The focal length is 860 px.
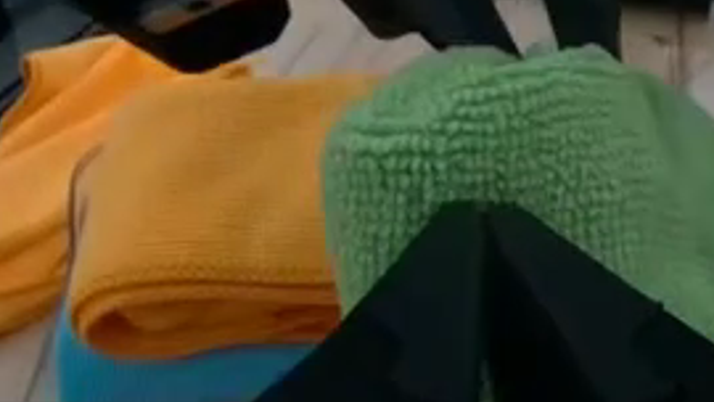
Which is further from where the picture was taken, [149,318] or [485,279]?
[149,318]

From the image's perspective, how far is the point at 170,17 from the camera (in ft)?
0.671

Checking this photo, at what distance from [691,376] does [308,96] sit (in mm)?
241

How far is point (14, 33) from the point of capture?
2.564 m

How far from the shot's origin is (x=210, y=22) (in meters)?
0.218

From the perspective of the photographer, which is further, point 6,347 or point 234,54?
point 6,347

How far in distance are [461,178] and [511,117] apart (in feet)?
0.034

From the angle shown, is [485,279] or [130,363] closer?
[485,279]

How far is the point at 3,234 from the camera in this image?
0.404 m

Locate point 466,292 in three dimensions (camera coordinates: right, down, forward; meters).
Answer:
(0.010, 0.008, 0.079)

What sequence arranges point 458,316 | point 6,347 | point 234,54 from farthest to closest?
1. point 6,347
2. point 234,54
3. point 458,316

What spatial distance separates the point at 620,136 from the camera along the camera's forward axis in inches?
4.57

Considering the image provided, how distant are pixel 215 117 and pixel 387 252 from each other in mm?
184

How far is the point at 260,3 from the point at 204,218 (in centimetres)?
7.2

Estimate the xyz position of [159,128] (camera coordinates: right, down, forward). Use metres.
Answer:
(-0.064, -0.024, 0.286)

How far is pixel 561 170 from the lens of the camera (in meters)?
0.112

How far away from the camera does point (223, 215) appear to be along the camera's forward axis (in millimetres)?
262

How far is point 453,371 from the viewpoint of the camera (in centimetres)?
6.6

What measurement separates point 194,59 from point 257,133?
64 millimetres

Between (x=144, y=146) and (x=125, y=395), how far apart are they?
0.251ft

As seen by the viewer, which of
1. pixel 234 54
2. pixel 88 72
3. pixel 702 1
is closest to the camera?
pixel 234 54

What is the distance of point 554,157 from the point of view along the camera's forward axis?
0.365 ft

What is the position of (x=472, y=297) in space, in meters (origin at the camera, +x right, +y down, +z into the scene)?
(0.011, 0.009, 0.079)
